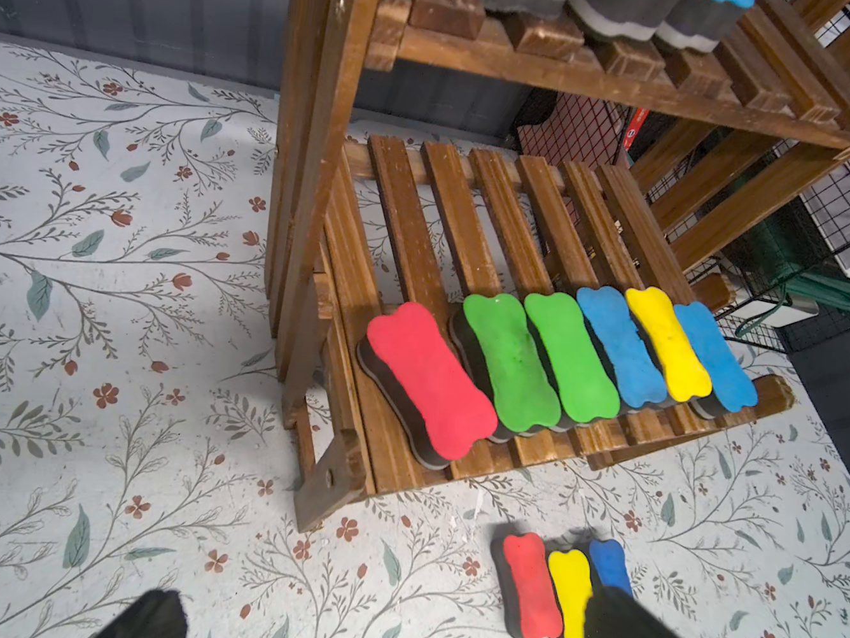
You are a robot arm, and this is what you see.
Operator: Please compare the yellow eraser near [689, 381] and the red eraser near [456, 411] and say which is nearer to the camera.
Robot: red eraser
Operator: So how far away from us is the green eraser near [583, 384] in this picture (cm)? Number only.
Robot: 22.1
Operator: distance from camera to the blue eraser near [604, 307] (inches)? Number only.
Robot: 9.8
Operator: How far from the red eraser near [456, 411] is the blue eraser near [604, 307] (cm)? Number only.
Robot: 12.4
